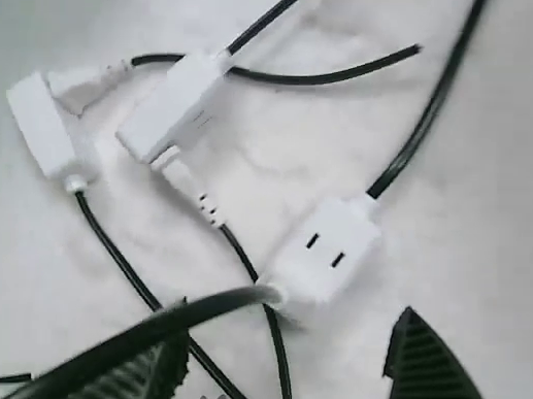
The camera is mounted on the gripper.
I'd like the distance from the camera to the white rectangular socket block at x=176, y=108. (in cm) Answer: about 18.4 cm
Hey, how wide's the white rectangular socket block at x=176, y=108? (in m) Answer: about 0.025 m
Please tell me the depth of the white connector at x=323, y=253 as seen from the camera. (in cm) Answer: about 17.8 cm
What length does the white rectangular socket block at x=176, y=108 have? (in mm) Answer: about 56 mm
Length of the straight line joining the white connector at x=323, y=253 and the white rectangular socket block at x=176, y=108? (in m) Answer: about 0.080 m
